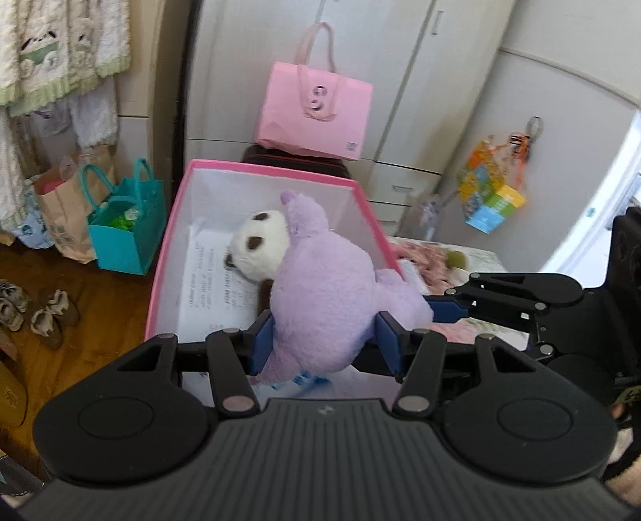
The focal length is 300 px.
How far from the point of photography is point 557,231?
669 millimetres

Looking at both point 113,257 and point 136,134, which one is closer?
point 113,257

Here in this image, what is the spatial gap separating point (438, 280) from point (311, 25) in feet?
2.658

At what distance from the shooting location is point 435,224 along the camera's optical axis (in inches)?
48.99

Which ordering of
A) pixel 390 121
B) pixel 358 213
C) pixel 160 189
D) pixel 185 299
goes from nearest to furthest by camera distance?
pixel 185 299 < pixel 358 213 < pixel 160 189 < pixel 390 121

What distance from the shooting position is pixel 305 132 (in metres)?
0.832

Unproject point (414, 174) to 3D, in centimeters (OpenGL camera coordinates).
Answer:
(38.6, 31.0, -120.8)

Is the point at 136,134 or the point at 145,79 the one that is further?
the point at 136,134

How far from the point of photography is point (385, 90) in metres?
0.923

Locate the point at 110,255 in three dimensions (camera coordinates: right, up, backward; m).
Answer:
(-0.662, -0.025, -0.760)

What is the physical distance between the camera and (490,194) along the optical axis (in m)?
0.813

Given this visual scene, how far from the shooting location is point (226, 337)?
103mm

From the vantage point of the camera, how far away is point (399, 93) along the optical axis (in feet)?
3.076

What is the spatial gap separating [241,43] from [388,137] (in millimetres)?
623

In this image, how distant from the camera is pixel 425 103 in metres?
0.980

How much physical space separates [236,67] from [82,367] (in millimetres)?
1104

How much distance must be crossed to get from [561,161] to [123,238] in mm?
1303

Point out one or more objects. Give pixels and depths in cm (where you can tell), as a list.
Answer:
- open pink box [257,170]: 33.3 cm
- pink paper bag [317,112]: 82.2 cm
- purple plush toy [325,289]: 13.3 cm
- teal bag [128,225]
